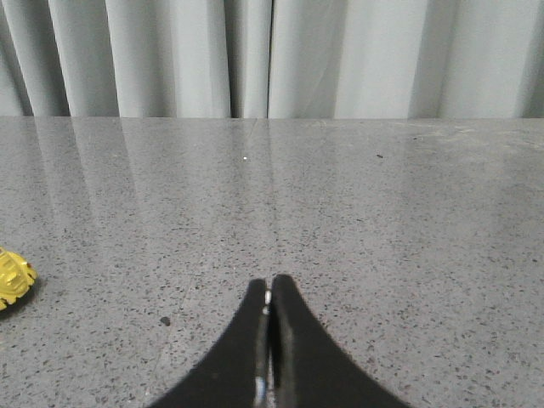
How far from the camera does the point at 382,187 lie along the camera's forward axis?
16.54 inches

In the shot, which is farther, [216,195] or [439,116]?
[439,116]

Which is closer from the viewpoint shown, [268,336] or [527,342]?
[268,336]

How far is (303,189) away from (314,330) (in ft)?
1.101

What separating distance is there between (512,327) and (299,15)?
1.724 feet

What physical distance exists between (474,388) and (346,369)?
0.543ft

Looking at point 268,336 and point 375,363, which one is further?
point 375,363

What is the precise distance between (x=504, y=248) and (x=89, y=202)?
1.153 ft

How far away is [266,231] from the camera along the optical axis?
1.107ft

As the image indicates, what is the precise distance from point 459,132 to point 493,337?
43.3 cm

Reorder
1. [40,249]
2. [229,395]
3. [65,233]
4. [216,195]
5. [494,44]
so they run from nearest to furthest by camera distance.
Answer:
[229,395]
[40,249]
[65,233]
[216,195]
[494,44]

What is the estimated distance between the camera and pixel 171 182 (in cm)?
43.6

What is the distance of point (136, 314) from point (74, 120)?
1.703 feet

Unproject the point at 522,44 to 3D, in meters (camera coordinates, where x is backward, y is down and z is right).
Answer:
(-0.617, -0.219, 0.370)

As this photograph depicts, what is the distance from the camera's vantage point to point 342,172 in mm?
458

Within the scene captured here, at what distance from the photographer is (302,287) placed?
10.60 inches

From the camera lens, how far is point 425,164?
0.479m

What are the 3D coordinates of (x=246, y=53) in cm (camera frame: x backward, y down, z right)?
(-65.7, -22.0, -3.7)

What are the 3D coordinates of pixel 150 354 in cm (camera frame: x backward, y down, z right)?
(-21.9, 8.3, -6.2)

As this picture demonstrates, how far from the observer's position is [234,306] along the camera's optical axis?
25.3 centimetres

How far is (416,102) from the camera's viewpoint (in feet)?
2.188

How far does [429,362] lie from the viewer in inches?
8.41

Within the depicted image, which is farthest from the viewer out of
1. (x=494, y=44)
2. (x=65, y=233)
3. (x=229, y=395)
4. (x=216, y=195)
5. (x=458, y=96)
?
(x=458, y=96)
